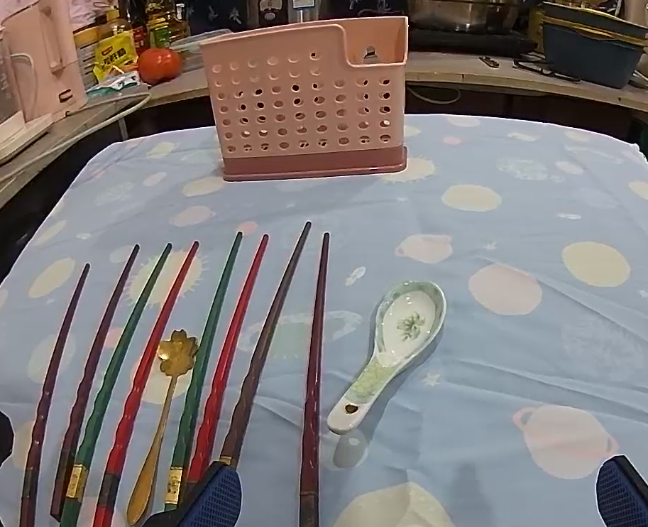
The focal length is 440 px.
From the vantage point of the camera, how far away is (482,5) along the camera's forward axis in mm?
748

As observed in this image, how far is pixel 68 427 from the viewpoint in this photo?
21.7cm

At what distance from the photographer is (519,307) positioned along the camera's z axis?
0.243 m

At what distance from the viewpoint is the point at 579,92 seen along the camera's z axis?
62.2 cm

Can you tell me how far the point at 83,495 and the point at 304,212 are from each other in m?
0.264

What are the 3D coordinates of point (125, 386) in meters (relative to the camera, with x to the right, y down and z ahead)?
(-0.122, 0.066, 0.238)

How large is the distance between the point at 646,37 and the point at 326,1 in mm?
672

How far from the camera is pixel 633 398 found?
0.584 ft

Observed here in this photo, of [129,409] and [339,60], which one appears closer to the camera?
[129,409]

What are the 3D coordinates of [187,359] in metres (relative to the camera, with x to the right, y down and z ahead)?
(-0.081, 0.052, 0.243)

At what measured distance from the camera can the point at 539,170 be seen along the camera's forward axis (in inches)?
15.59

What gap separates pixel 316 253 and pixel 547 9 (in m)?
0.707

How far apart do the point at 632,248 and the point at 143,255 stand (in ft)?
1.291

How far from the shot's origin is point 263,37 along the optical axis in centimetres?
34.7

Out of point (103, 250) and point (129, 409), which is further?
point (103, 250)

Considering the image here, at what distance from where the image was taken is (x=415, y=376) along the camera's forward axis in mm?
213

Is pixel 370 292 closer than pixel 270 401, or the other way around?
pixel 270 401

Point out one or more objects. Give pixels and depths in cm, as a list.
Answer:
- pink perforated holder (309, 97): 37.7 cm
- ceramic spoon (390, 356): 22.0 cm
